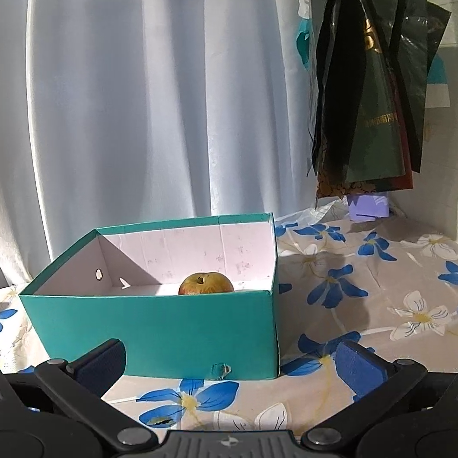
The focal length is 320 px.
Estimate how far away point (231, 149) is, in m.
0.608
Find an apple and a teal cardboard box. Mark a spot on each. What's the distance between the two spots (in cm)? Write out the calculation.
Apple: pixel (199, 283), depth ≈ 40.8 cm
Teal cardboard box: pixel (116, 283), depth ≈ 53.7 cm
Difference across the image ≈ 15.9 cm
Depth difference = 53.7 − 40.8 = 12.9 cm
Straight-line distance = √(difference across the image² + depth difference²) = √(15.9² + 12.9²) = 20.5 cm
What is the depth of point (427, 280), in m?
0.429
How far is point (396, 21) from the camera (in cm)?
31.0
